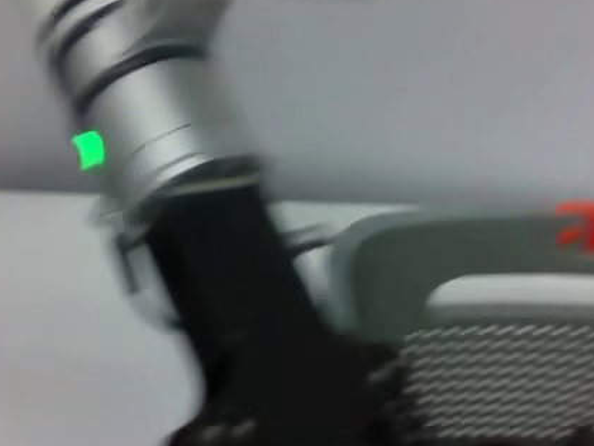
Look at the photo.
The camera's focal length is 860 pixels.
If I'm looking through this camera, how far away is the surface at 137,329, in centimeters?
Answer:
57.5
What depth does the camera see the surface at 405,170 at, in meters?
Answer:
0.714
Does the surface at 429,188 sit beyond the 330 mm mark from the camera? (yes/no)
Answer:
yes
